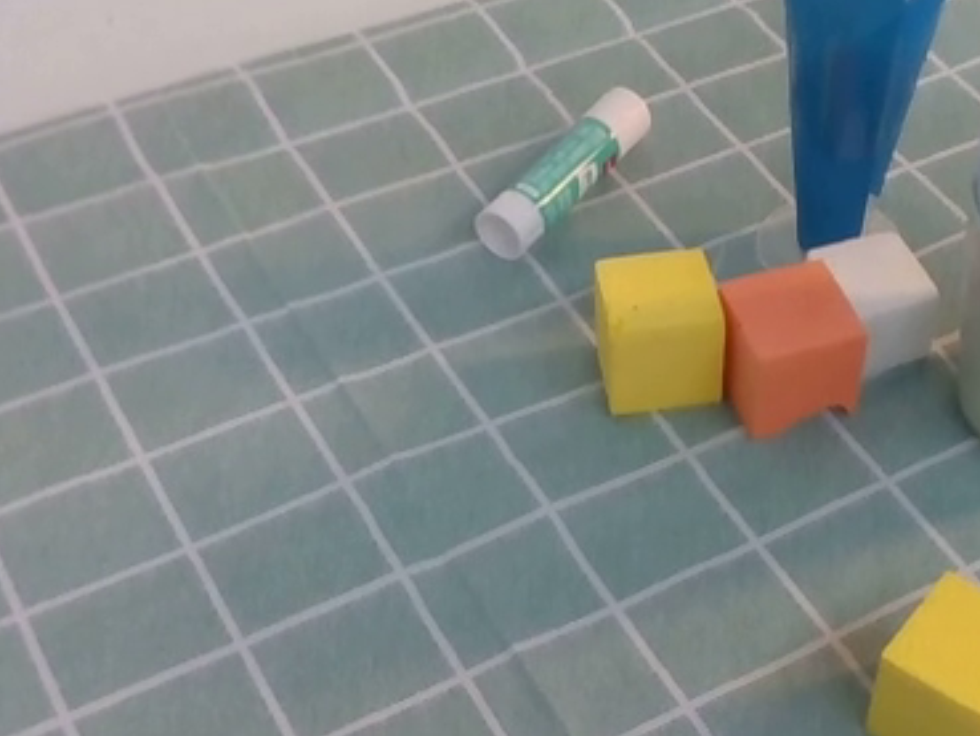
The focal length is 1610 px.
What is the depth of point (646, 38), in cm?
63.3
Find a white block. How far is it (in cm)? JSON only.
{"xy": [891, 290], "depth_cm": 50.2}
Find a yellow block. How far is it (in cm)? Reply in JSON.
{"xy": [654, 298], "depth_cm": 48.3}
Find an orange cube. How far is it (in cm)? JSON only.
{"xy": [798, 330], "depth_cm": 47.9}
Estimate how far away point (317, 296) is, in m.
0.53
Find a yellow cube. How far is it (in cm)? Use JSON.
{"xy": [962, 676], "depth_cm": 40.4}
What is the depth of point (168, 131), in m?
0.58
